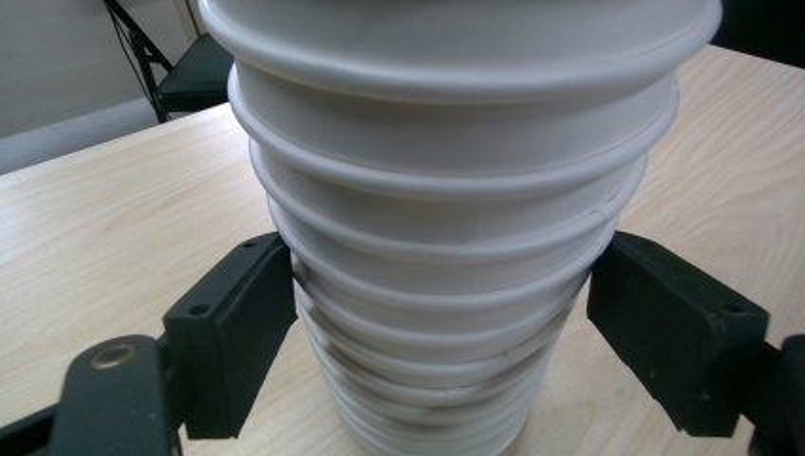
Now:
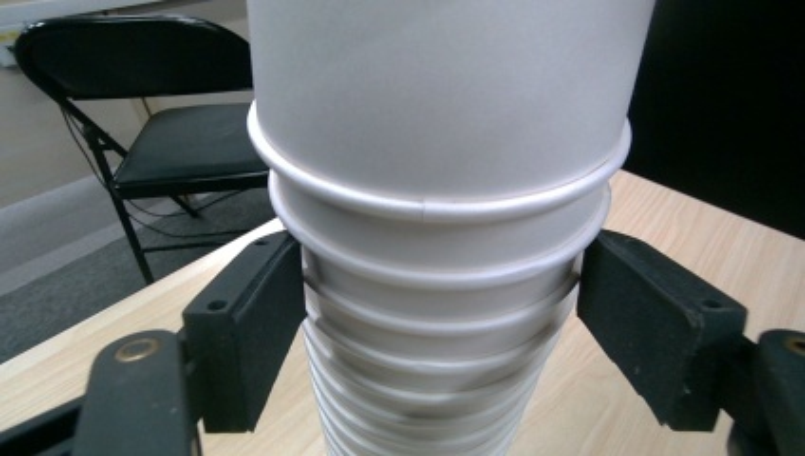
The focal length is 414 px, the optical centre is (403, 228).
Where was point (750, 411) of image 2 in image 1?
on the gripper
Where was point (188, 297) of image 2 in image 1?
[191, 139]
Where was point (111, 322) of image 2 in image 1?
[102, 155]
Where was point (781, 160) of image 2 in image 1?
out of view
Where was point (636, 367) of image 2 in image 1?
on the gripper
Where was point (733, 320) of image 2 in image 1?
on the gripper
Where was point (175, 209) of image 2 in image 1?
hidden
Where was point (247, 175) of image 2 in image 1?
hidden
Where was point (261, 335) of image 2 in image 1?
on the gripper
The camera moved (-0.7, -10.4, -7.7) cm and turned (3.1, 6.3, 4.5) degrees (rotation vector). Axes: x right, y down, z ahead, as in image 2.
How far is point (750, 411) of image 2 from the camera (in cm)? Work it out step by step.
Same point in image 1: it moves with the camera, so can't triangulate
Depth ~ 6.1 cm
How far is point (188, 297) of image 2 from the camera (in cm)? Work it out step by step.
Same point in image 1: (191, 139)
Lens distortion: small
Corrected for the turn = (191, 139) rotated by (-3.1, -6.3, -4.5) degrees = (126, 177)
Parallax in y = 177 - 297 = -120 px
Pixels from centre = 177 - 228 = -51 px
Depth = (focal length * move down - pixels from centre * move ahead) / parallax = (414 * (-10.4) - (-51) * (-7.7)) / (-120) = (-4305.6 - 392.7) / (-120) = -4698.3 / (-120) = 39.2 cm
